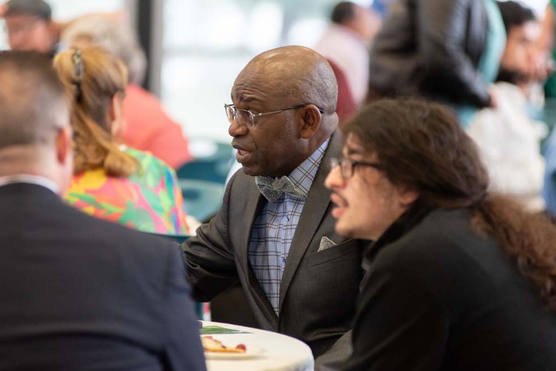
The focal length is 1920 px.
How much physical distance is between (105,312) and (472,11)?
603cm

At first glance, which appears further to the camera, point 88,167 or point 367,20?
point 367,20

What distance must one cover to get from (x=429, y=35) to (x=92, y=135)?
110 inches

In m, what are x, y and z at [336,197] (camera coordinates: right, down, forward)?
(0.13, 0.03, 4.23)

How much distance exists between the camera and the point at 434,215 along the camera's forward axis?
385cm

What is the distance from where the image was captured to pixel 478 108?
912cm

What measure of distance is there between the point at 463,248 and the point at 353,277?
116 centimetres

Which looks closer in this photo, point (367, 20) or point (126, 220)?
point (126, 220)

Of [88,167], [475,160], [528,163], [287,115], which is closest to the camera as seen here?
[475,160]

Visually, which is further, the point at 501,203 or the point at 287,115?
the point at 287,115

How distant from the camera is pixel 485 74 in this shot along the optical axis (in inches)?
366

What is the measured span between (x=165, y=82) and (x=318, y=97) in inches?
470

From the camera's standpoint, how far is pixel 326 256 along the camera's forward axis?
4878 millimetres

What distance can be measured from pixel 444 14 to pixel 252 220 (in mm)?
3651

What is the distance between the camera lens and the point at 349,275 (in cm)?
485

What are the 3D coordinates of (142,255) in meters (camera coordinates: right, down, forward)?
(-0.22, 0.11, 3.10)

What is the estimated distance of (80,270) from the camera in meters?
3.02

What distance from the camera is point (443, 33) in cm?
862

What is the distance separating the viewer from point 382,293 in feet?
12.2

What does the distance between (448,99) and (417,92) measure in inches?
8.4

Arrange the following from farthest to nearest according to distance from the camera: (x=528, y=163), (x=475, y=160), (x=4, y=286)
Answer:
(x=528, y=163), (x=475, y=160), (x=4, y=286)

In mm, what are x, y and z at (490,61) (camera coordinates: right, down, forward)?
(1026, -599, 9276)

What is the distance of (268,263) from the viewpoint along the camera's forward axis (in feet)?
16.9
